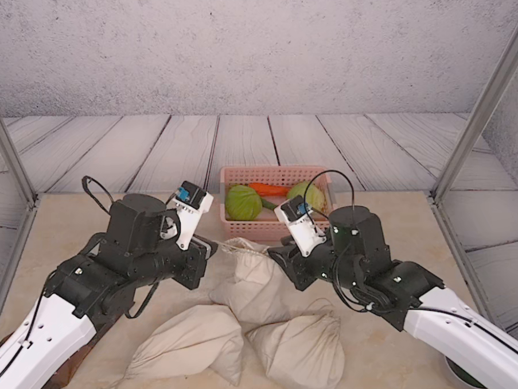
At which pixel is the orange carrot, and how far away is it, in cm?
(261, 188), 123.1 cm
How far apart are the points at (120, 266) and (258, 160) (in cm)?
72.7
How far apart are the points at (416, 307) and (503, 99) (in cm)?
74.9
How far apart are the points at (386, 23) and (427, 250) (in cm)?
56.0
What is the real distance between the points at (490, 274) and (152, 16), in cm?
99.9
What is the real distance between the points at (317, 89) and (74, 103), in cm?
58.8
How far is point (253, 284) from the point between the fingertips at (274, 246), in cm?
8.1
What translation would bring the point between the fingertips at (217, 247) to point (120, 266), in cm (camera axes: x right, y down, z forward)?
-12.2, 1.4, -18.4
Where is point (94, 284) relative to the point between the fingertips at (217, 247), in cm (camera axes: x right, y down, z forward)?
-14.2, 3.1, -22.4
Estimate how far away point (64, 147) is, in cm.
115.5
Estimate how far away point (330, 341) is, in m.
0.837
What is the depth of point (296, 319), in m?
0.867
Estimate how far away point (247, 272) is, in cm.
78.1
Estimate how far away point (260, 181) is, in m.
1.235
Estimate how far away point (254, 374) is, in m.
0.893
